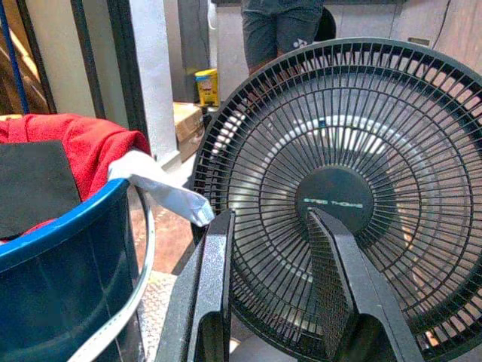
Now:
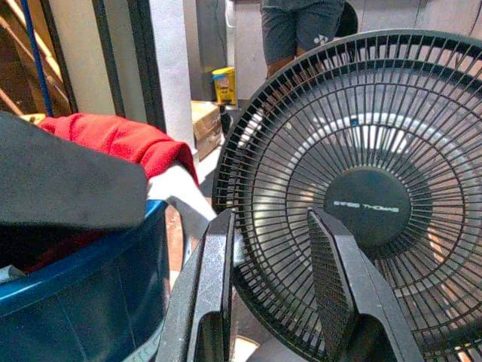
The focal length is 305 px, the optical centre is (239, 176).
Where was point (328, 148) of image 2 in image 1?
[299, 148]
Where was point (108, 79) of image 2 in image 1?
[88, 80]
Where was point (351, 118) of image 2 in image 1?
[319, 120]
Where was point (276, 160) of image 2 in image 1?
[250, 160]
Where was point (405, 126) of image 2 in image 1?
[368, 127]
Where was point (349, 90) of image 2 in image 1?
[319, 94]
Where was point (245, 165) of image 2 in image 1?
[221, 165]
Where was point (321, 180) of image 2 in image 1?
[292, 179]
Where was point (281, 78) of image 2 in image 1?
[254, 81]
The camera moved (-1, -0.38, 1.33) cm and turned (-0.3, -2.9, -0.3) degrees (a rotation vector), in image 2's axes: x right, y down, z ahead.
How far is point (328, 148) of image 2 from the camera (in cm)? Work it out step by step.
Same point in image 1: (299, 148)
Lens distortion: small
Corrected for the turn = (299, 148) rotated by (0.3, 2.9, 0.3) degrees = (315, 146)
Shift in x = 315 − 328 = -13 px
Pixels from centre = 315 − 239 = 76 px
Depth = (focal length × move right − pixels from centre × move ahead) ÷ shift = (305 × (-1) − 76 × 1.33) ÷ (-13) = (-305 − 101.08) ÷ (-13) = -406.08 ÷ (-13) = 31.2 cm
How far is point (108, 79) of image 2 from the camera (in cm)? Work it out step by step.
Same point in image 1: (88, 80)
Lens distortion: small
Corrected for the turn = (88, 80) rotated by (0.3, 2.9, 0.3) degrees = (107, 80)
Shift in x = 107 − 108 = -1 px, too small to triangulate
Estimated depth ≈ 94.6 cm
